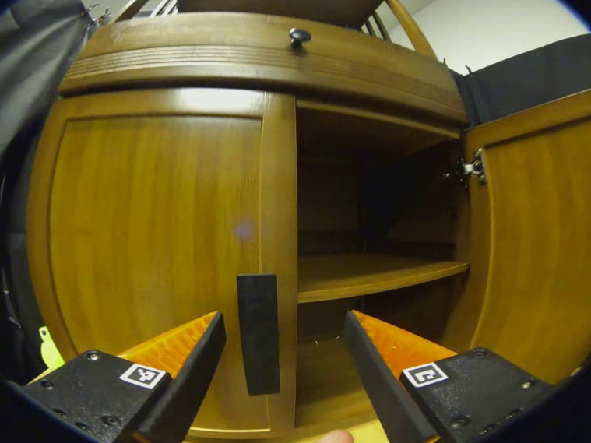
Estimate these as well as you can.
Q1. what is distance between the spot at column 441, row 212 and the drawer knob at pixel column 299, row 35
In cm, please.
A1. About 33.3 centimetres

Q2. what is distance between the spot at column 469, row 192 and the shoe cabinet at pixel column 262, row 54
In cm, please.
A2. About 31.8 centimetres

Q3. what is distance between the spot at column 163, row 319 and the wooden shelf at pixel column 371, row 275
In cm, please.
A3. About 22.2 centimetres

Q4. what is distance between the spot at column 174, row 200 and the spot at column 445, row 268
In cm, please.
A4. About 30.8 centimetres

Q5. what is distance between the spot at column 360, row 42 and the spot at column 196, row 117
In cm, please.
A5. About 23.7 centimetres

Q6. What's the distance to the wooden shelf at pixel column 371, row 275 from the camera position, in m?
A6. About 0.273 metres

